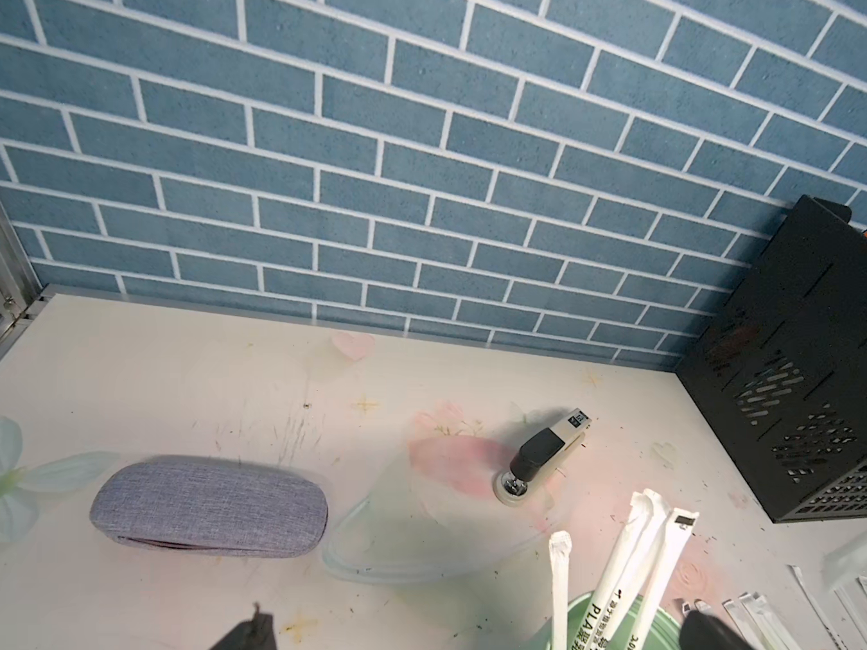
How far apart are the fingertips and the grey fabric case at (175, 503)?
12.5 inches

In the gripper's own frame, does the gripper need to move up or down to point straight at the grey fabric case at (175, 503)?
down

